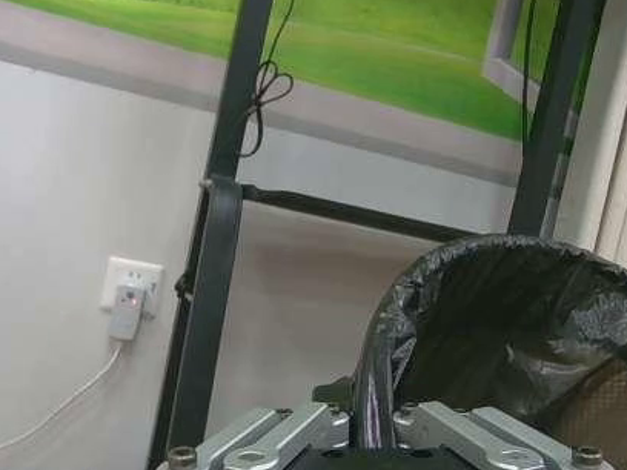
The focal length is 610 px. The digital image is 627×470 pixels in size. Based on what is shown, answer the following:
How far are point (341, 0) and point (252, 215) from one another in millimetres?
390

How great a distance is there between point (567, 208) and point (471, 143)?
210 millimetres

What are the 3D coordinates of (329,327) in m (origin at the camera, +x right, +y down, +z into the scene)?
(0.028, 0.166, 1.071)

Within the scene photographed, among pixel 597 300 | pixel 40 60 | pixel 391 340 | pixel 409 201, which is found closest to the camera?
pixel 391 340

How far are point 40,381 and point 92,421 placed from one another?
10.5 centimetres

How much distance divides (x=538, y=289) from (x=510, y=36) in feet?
3.102

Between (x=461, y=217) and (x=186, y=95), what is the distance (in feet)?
1.739

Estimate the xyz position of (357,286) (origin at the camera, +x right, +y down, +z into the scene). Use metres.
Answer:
(0.078, 0.092, 1.076)

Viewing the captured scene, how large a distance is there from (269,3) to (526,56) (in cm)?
52.2

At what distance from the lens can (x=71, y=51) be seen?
0.928 meters

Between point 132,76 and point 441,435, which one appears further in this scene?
point 132,76

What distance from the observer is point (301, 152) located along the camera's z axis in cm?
103.0

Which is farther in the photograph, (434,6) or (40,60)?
(434,6)

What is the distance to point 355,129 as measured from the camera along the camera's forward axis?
104.8 centimetres

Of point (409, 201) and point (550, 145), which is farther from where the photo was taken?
point (409, 201)

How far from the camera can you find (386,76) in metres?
1.052

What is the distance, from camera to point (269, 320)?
1043 millimetres

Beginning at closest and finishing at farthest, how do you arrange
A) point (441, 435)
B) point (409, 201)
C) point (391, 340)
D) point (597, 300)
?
point (441, 435), point (391, 340), point (597, 300), point (409, 201)

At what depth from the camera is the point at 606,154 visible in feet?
3.341

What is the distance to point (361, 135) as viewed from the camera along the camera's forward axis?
1.052 metres

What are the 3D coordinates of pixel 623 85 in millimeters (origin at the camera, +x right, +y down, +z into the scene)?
(525, -254, 1013)

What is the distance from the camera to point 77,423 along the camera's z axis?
3.215ft

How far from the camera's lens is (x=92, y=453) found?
989mm
